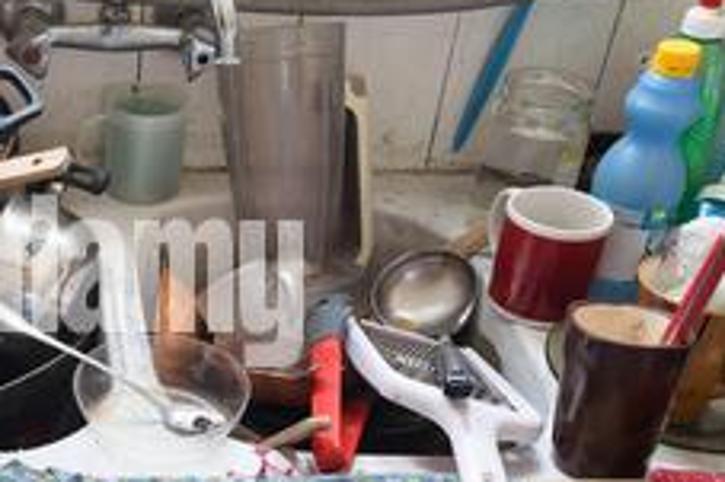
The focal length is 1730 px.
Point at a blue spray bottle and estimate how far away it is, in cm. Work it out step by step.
Pixel: (646, 164)
Endpoints: (611, 298), (681, 39)
Apparent size = sqrt((681 - 611)^2 + (298 - 39)^2) = 268 px
Real size ≈ 23.9 cm
Depth = focal length * real size / apparent size = 1730 * 23.9 / 268 = 154.3 cm
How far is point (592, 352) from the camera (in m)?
1.33
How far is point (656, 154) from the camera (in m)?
1.53
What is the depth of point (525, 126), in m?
1.75
